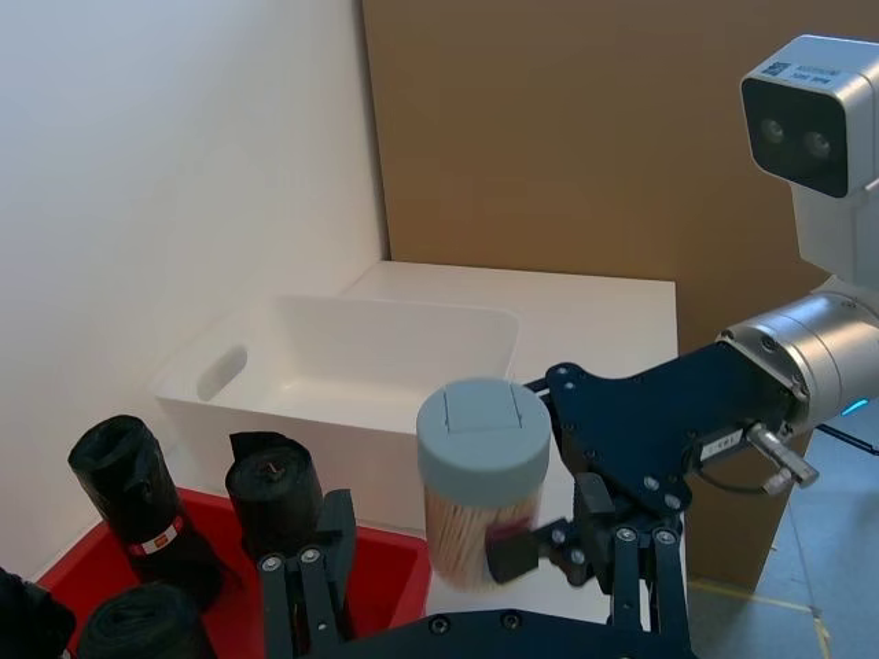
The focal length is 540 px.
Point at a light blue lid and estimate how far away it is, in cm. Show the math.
Location: (484, 426)
Opposite edges: (418, 443), (548, 443)
Size in pixels = 548 - 418 = 130 px
True size ≈ 4.6 cm
Depth = focal length × true size / size in pixels = 540 × 4.6 / 130 = 19.1 cm
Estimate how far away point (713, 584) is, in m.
1.111
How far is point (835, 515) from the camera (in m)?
1.267
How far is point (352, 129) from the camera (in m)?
0.841
